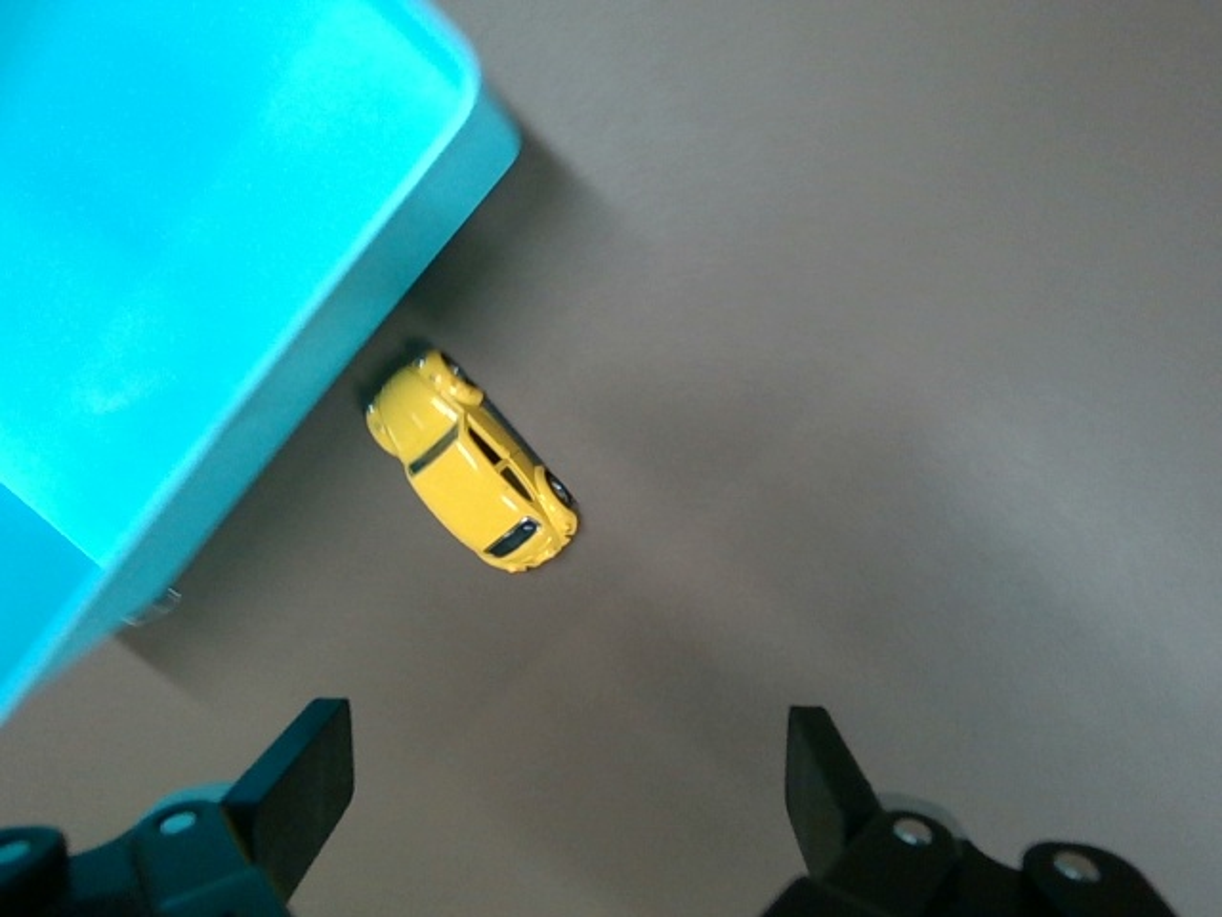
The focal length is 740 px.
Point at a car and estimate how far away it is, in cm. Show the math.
Position in the image: (474, 486)
Edges: (390, 375), (549, 558)
Size in the image = √((549 - 390)² + (558 - 375)²) = 242 px
Real size ≈ 10.6 cm
Distance = focal length · real size / size in the image = 740 · 10.6 / 242 = 32.4 cm
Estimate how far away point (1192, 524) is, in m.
0.32
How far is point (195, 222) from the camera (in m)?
0.33
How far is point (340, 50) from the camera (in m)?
0.30
